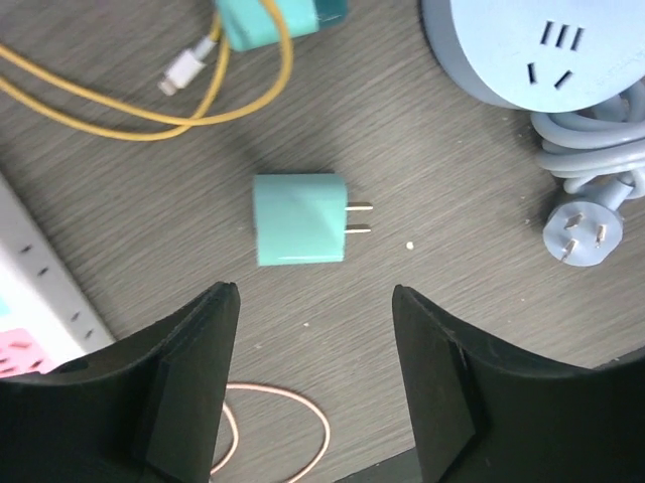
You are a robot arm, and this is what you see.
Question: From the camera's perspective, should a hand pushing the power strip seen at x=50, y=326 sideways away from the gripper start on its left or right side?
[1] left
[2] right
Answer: 2

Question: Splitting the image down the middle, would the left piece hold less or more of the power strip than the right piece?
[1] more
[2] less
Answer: 1

